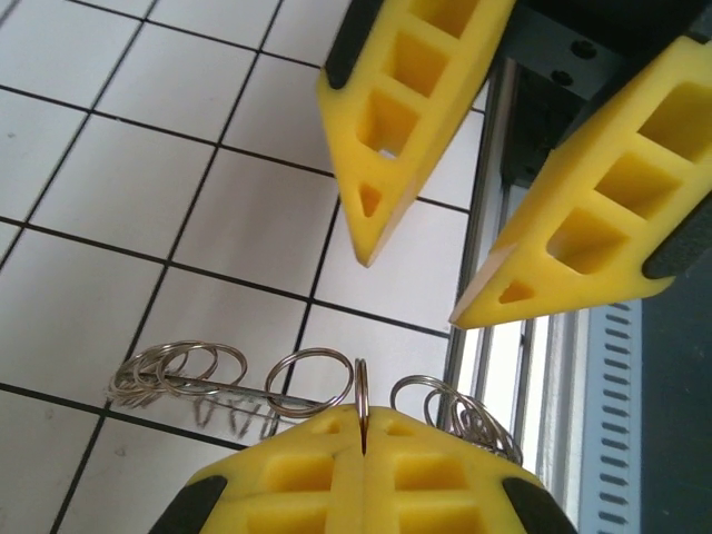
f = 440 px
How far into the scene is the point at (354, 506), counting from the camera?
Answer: The depth is 2.3 in.
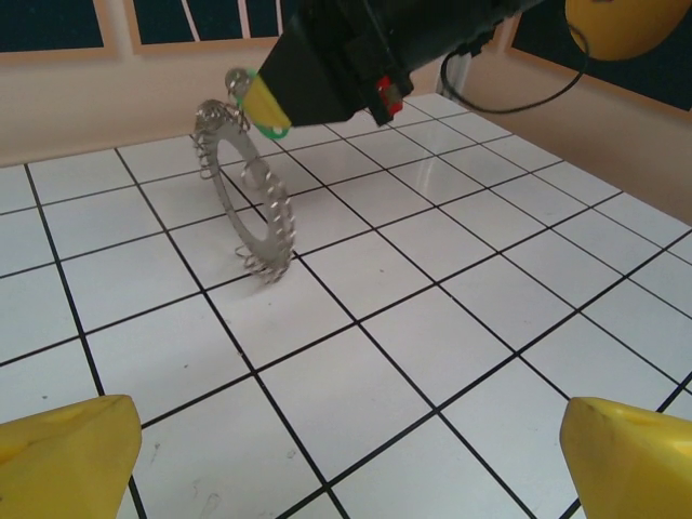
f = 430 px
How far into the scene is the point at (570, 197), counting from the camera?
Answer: The depth is 23.2 in.
